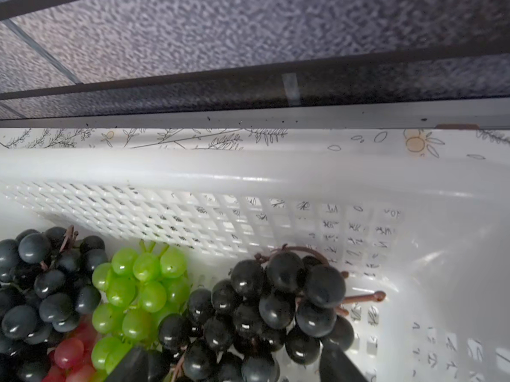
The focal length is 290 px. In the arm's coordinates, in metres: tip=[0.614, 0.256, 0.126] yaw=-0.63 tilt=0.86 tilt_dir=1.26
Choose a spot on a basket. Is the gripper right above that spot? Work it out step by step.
Basket: pixel (215, 169)
Spot straight below the gripper: (271, 340)
Offset right in the picture ≈ -0.008 m
Offset up in the picture ≈ 0.066 m
Picture right, in the arm's axes = (cos(yaw), sin(yaw)) = (cos(-0.63), sin(-0.63)) = (0.808, -0.589)
Picture up, in the arm's axes = (-sin(yaw), cos(yaw)) = (0.589, 0.808)
Move = offset right × picture right + offset up × picture up = -0.008 × (0.808, -0.589) + 0.066 × (0.589, 0.808) = (0.032, 0.058) m
Goal = tip + move = (0.614, 0.256) + (0.032, 0.058) = (0.646, 0.314) m
Distance to move = √(0.032² + 0.058²) = 0.066 m
Lined up (within 0.02 m)? 0.066 ≥ 0.02, so no
